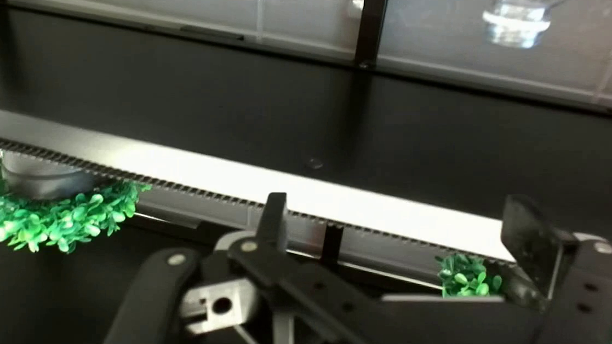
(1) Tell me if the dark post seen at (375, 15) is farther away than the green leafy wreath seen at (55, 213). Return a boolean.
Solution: True
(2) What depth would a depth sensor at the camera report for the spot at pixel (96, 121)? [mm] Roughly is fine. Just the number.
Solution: 256
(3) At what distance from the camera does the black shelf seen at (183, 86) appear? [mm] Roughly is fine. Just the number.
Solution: 336
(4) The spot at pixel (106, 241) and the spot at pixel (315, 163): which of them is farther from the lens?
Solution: spot at pixel (106, 241)
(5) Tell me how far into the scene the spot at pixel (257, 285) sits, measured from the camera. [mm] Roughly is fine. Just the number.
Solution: 102
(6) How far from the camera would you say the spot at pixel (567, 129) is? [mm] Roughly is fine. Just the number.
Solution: 357
